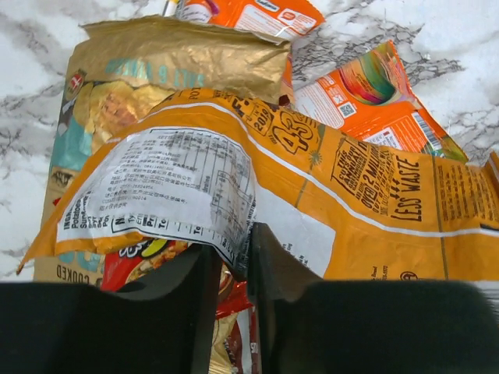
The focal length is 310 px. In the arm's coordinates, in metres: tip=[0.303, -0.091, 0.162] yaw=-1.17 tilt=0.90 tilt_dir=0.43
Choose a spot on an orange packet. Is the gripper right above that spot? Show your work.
Orange packet: pixel (281, 19)
Spot straight below the gripper: (237, 229)
Error right in the picture ≈ 0.029 m
Error up in the picture ≈ 0.164 m
Picture right, in the arm's axes = (cos(yaw), sin(yaw)) = (cos(-1.17), sin(-1.17)) = (0.390, -0.921)
Picture up, in the arm's axes = (-sin(yaw), cos(yaw)) = (0.921, 0.390)
Move = error right * picture right + error up * picture up = 0.029 * (0.390, -0.921) + 0.164 * (0.921, 0.390) = (0.162, 0.037) m
New position = tip + move = (0.303, -0.091) + (0.162, 0.037) = (0.465, -0.054) m
Distance to move = sqrt(0.162^2 + 0.037^2) = 0.166 m
Lined up (within 0.02 m)? 0.166 >= 0.02, so no
